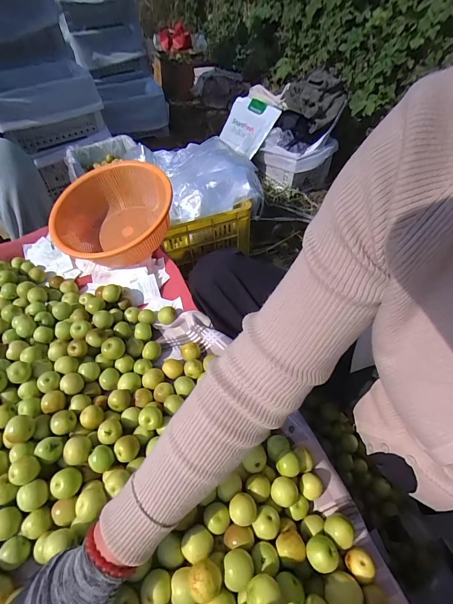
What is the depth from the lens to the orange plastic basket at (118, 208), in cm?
70.3
